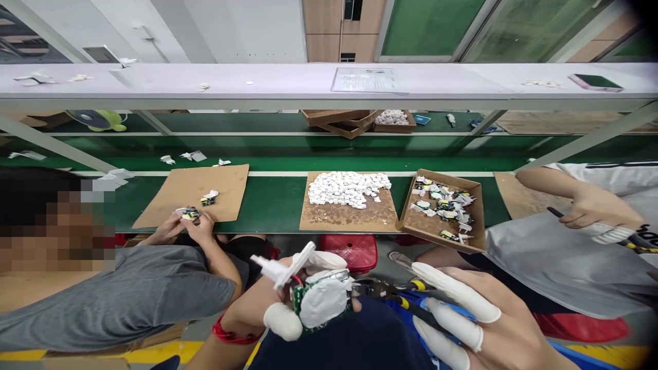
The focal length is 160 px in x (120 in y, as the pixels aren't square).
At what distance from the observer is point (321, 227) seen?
618mm

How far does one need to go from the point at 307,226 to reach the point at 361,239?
15.45 inches

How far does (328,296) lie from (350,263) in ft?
2.598

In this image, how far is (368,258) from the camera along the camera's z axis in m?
0.805

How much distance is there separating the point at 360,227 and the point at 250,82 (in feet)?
2.427

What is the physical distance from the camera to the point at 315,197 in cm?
66.8

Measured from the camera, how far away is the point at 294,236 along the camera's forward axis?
1.283m

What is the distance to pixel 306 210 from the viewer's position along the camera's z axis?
663mm

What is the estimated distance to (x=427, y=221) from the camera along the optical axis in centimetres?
62.8

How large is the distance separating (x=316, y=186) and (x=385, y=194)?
31.0cm

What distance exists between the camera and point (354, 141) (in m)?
1.135

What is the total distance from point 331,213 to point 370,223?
0.161 m

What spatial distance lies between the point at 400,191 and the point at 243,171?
75.0 cm

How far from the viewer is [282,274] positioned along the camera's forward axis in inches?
5.08

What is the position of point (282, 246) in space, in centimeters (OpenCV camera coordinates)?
(-34.9, 66.2, 128.1)

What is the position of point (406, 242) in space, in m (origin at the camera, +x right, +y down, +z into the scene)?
(0.595, 0.586, 1.201)

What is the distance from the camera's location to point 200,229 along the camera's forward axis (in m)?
0.526

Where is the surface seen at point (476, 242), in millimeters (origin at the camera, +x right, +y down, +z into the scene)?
(511, 267, 547)
